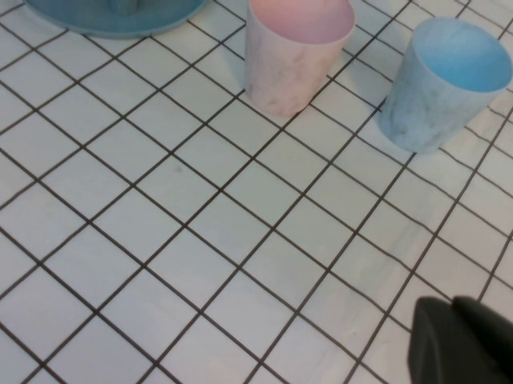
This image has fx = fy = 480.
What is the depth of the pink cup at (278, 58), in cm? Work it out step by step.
Real size ~ 6.9 cm
Opposite edges: (245, 58), (336, 58)
Size in pixels = 336 - 245 = 91 px
Depth = focal length * real size / size in pixels = 480 * 6.9 / 91 = 36.4 cm
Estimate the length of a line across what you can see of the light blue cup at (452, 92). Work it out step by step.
Real size ~ 6.6 cm
Opposite edges: (398, 70), (486, 106)
Size in pixels = sqrt((486 - 398)**2 + (106 - 70)**2) = 95 px
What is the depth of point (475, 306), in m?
0.11
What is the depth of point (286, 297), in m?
0.32
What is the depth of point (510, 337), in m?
0.09
